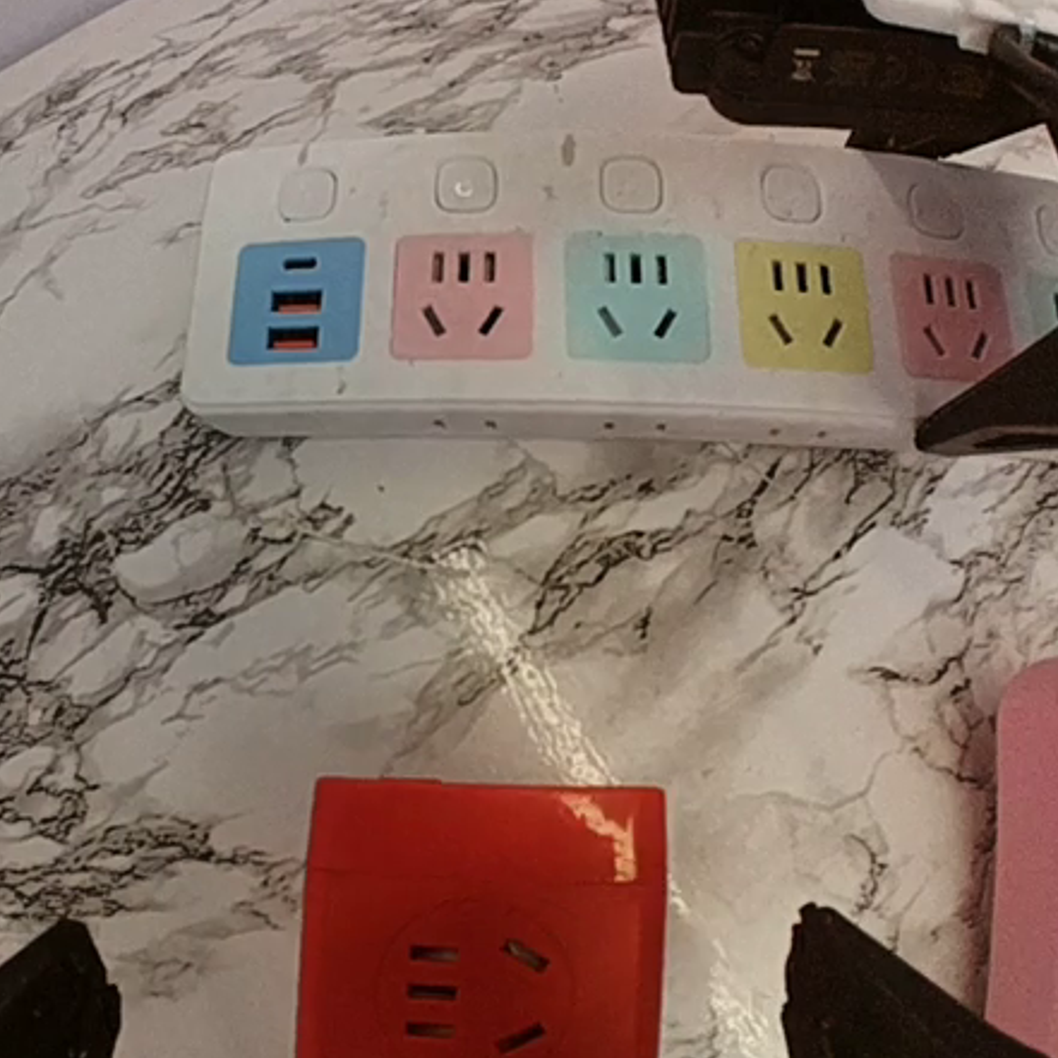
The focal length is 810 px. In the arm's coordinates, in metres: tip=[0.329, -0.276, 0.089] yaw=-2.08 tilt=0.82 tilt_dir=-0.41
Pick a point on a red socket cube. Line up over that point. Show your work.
Red socket cube: at (483, 922)
Where the gripper would land: (463, 951)
Error right in the image ≈ 0.003 m
Error up in the image ≈ 0.004 m
Image right, in the arm's axes = (cos(yaw), sin(yaw)) = (cos(-2.08), sin(-2.08)) = (-0.487, -0.873)
Image up, in the arm's axes = (-sin(yaw), cos(yaw)) = (0.873, -0.487)
Move = error right × image right + error up × image up = 0.003 × (-0.487, -0.873) + 0.004 × (0.873, -0.487) = (0.002, -0.005) m
Goal = tip + move = (0.329, -0.276) + (0.002, -0.005) = (0.331, -0.281) m
Length of the move = √(0.002² + (-0.005)²) = 0.005 m
Lined up before moving (within 0.02 m)? 0.005 < 0.02, so yes
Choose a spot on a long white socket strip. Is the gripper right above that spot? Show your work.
Long white socket strip: at (615, 401)
Where the gripper would land: (463, 951)
Error right in the image ≈ 0.035 m
Error up in the image ≈ 0.114 m
Image right, in the arm's axes = (cos(yaw), sin(yaw)) = (cos(-2.08), sin(-2.08)) = (-0.487, -0.873)
Image up, in the arm's axes = (-sin(yaw), cos(yaw)) = (0.873, -0.487)
Move = error right × image right + error up × image up = 0.035 × (-0.487, -0.873) + 0.114 × (0.873, -0.487) = (0.082, -0.086) m
Goal = tip + move = (0.329, -0.276) + (0.082, -0.086) = (0.411, -0.362) m
Length of the move = √(0.082² + (-0.086)²) = 0.119 m
Lined up (within 0.02 m)? 0.119 ≥ 0.02, so no
